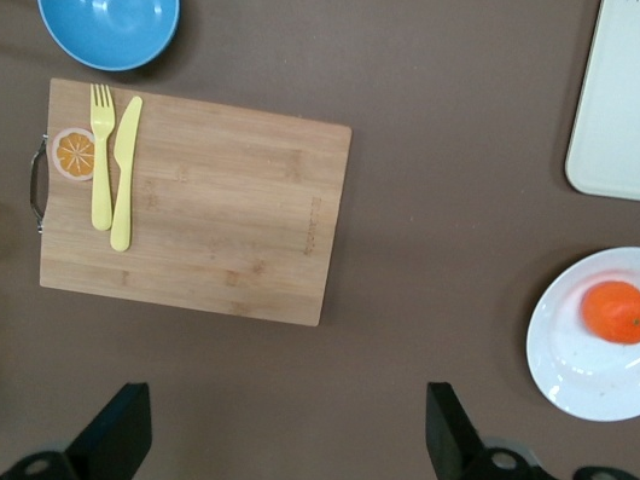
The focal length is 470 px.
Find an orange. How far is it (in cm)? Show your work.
Pixel: (621, 313)
Endpoints: (605, 339), (632, 284)
Size in the image = sqrt((632 - 605)^2 + (339 - 284)^2) = 61 px
Real size ≈ 7.3 cm
Distance from the camera = focal length * real size / size in the image = 470 * 7.3 / 61 = 56.2 cm
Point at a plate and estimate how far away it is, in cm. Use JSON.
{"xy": [569, 370], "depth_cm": 58.7}
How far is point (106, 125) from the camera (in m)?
0.506
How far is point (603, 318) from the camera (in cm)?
53.7
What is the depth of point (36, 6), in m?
0.499
